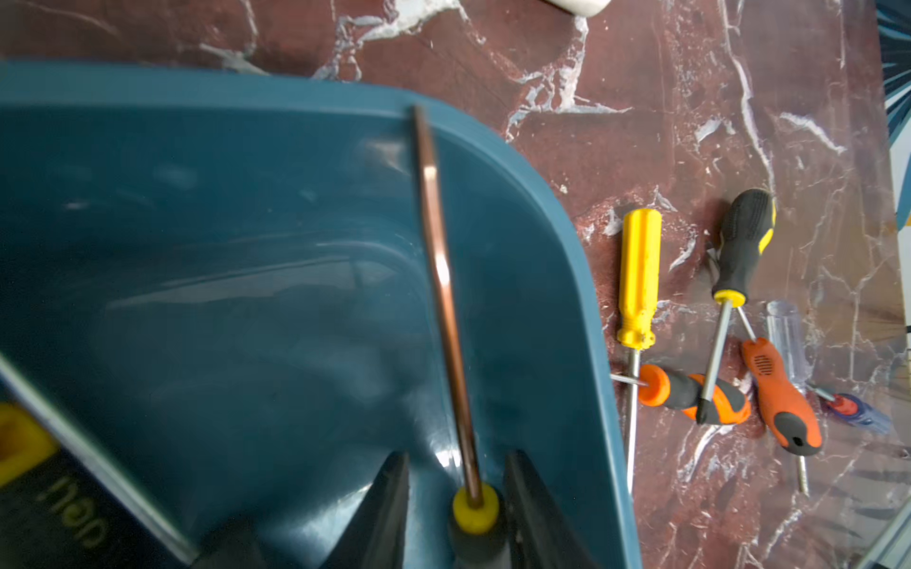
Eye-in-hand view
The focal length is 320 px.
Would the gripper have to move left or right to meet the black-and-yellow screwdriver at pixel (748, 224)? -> right
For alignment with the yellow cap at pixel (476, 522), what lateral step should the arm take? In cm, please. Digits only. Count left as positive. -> -0.6
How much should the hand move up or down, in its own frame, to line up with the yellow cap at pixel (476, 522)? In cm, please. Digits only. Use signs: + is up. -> -0.7
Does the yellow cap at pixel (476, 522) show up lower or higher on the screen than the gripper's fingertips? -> lower
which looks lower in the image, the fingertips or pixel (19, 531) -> pixel (19, 531)
